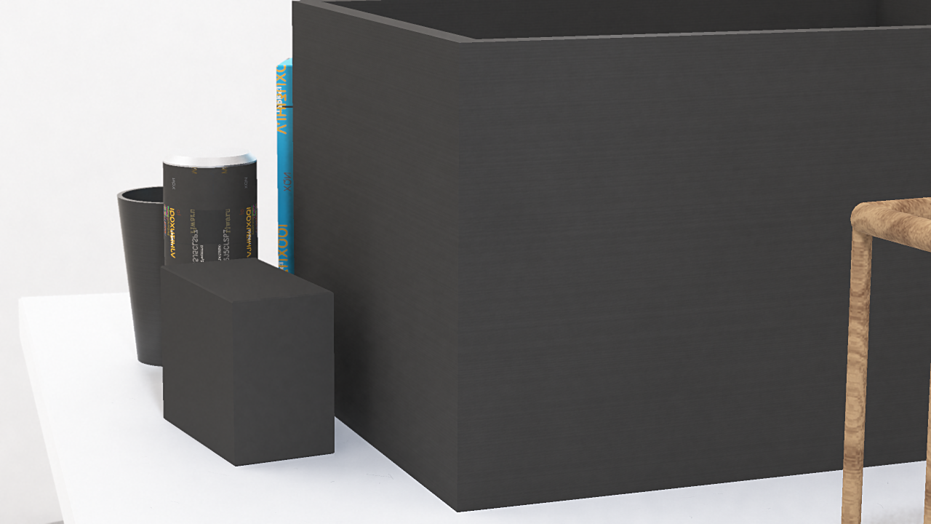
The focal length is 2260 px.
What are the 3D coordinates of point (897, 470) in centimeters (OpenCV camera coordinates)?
(21.7, 10.4, 113.2)

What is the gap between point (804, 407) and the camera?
1118 millimetres

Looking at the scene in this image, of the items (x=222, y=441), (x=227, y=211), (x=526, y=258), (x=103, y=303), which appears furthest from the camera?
(x=103, y=303)

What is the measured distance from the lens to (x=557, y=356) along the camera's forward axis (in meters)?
1.064

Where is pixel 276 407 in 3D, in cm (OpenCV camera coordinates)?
(-9.5, 7.3, 113.7)

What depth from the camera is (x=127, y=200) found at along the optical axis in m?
1.320

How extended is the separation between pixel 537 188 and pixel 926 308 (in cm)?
22.4

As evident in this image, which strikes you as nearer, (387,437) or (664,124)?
(664,124)

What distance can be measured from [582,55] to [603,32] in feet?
0.906

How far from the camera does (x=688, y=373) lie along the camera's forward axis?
1.091m

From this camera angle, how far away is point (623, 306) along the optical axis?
1072 mm

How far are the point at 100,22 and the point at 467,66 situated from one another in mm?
2725

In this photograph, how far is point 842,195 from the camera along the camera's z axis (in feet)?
3.623

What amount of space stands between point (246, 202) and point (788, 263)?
32.8 cm

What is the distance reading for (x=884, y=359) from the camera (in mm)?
1130

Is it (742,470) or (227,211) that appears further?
(227,211)

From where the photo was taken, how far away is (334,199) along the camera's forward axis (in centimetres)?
120.6

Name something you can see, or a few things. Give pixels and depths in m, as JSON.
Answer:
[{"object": "box", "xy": [248, 359], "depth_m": 1.125}]
